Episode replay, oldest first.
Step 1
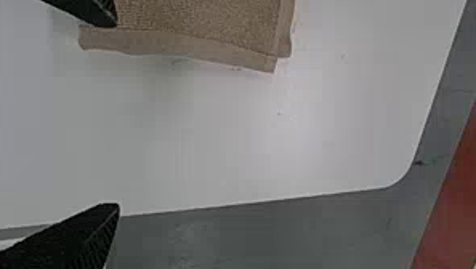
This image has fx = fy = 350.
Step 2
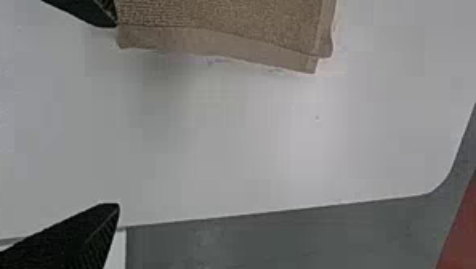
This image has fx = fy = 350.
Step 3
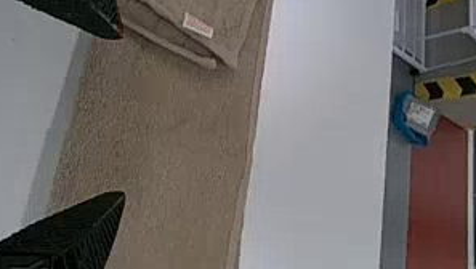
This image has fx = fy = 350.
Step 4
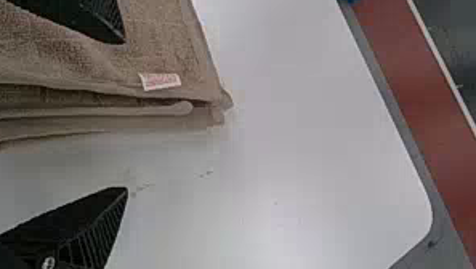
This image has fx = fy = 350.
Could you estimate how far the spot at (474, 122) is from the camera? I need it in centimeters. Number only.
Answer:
255.6
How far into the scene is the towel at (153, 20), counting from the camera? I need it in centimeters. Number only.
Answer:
27.6
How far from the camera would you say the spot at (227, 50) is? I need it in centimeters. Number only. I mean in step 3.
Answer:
32.4
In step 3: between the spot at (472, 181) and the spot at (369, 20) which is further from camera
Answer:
spot at (472, 181)
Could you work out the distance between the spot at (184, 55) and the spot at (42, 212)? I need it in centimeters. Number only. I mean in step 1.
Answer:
16.4
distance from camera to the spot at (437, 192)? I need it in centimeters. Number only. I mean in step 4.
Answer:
195.2
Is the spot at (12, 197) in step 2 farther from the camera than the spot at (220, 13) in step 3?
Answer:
No.
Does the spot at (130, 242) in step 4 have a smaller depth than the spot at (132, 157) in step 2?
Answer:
Yes.
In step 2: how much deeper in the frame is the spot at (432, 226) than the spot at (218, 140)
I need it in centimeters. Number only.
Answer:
169.2
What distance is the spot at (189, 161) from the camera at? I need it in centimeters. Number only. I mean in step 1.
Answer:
31.4
